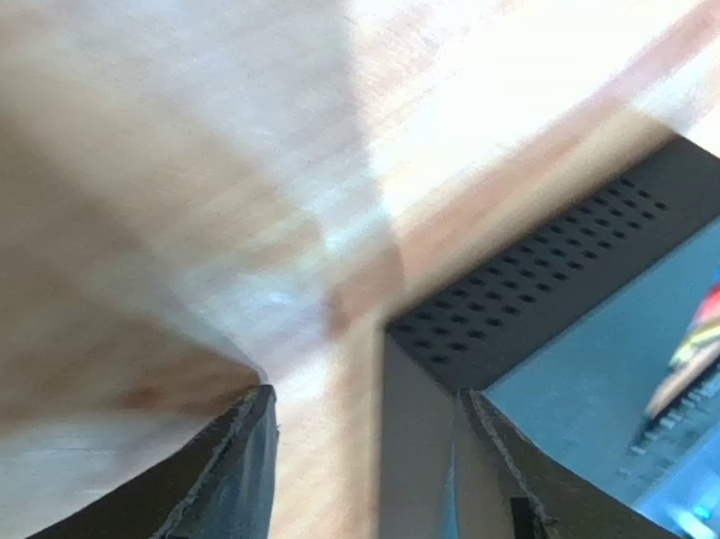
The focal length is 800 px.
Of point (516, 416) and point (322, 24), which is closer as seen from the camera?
point (322, 24)

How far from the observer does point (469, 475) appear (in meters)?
0.123

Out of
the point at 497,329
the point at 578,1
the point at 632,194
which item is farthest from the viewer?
the point at 632,194

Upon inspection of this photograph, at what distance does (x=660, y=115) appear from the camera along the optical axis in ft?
0.632

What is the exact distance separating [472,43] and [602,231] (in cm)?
7.0

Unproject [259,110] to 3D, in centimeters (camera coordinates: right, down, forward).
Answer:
(-1.3, -2.1, 10.8)

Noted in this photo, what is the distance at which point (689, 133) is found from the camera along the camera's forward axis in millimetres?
212

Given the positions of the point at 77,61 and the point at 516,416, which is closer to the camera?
the point at 77,61

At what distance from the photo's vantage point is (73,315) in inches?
4.25

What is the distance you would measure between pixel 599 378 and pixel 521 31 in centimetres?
9.7

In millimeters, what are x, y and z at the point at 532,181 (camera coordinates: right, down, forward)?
(37, -18, 171)

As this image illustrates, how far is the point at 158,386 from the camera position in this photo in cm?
12.9

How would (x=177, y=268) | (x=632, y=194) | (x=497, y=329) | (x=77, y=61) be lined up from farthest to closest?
(x=632, y=194)
(x=497, y=329)
(x=177, y=268)
(x=77, y=61)

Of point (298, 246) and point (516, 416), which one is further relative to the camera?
point (516, 416)

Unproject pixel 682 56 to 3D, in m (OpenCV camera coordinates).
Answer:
(0.072, -0.048, 0.182)

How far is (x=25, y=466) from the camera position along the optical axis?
0.120 meters

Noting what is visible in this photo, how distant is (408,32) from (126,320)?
0.191ft

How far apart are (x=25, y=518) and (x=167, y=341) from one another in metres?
0.038

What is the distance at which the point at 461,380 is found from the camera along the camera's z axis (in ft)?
0.505

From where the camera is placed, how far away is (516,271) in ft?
0.570

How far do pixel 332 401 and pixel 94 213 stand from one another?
84 mm

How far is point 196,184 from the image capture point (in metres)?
0.109

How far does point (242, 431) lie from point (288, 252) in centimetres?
3.0
